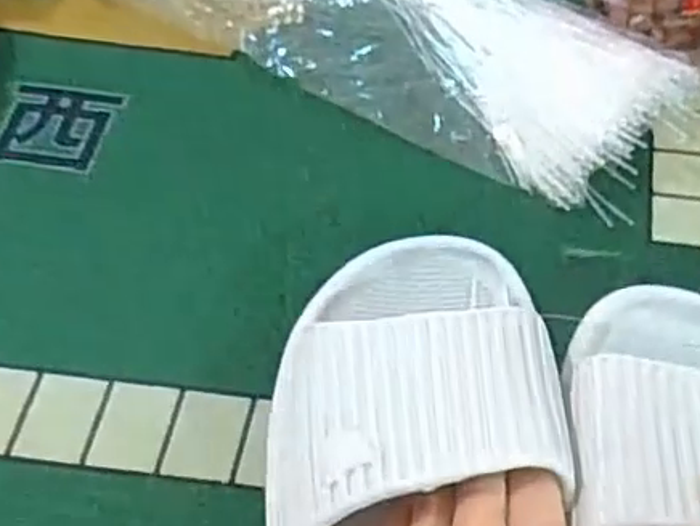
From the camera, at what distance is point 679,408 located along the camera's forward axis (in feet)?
1.079

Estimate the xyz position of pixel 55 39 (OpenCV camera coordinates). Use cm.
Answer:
(-15.4, -11.9, 53.8)

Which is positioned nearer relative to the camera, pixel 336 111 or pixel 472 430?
pixel 472 430

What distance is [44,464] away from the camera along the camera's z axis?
0.402m

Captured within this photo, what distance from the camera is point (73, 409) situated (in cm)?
41.3

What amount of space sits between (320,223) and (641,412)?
0.647 feet

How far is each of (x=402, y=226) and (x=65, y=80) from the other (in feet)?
0.666

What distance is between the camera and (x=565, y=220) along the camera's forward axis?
17.42 inches

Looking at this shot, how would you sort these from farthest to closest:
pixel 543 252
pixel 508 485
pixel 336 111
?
pixel 336 111 → pixel 543 252 → pixel 508 485

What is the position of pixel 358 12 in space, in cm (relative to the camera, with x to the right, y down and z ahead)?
(0.7, -13.9, 52.4)

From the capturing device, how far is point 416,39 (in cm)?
51.1

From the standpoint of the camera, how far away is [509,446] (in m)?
0.307

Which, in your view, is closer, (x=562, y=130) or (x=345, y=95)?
(x=562, y=130)

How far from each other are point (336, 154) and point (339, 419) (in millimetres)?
185

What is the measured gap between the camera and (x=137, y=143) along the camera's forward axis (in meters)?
0.502

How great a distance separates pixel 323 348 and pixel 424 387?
5.1 cm

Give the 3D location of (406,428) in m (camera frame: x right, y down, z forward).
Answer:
(0.021, 0.059, 0.325)

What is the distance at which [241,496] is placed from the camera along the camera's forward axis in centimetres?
38.6

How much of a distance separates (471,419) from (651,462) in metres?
0.066

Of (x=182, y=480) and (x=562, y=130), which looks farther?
(x=562, y=130)

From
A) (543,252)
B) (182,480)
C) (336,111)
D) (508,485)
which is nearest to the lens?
(508,485)

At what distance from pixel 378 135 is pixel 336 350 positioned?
15.8cm

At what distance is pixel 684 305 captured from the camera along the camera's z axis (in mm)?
387
